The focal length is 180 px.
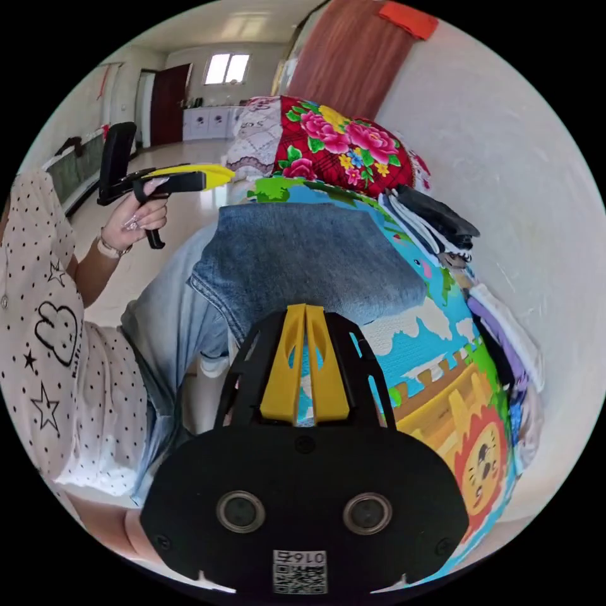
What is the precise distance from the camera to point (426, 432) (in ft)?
0.685

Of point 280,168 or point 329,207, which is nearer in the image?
point 329,207

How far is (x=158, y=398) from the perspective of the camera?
282mm

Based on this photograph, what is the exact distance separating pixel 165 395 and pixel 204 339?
0.196 metres

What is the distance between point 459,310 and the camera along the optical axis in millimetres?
442

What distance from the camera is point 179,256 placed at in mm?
353

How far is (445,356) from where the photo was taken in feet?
1.045

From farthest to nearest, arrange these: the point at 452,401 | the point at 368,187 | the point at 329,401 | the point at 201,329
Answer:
the point at 368,187, the point at 201,329, the point at 452,401, the point at 329,401

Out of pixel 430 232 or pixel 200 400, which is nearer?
pixel 430 232

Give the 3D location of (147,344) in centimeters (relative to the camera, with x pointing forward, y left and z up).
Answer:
(29.7, 35.2, -8.2)

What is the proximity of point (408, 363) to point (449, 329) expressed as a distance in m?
0.222

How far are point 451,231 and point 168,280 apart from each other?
0.855 m

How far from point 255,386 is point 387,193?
87.5 cm

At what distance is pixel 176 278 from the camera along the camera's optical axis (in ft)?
1.117

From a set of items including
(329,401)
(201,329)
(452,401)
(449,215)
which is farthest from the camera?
(449,215)

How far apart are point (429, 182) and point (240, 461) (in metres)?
1.245

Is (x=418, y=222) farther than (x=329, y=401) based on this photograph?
Yes

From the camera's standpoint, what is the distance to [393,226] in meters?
0.598

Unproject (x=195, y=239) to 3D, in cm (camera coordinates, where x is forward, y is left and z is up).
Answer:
(36.6, 26.7, 16.7)

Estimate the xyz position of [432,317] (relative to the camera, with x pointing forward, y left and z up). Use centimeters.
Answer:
(37.5, -32.1, -2.4)

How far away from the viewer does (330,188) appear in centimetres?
59.4

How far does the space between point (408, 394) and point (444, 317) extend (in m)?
0.289

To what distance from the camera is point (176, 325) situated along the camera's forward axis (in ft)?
1.129
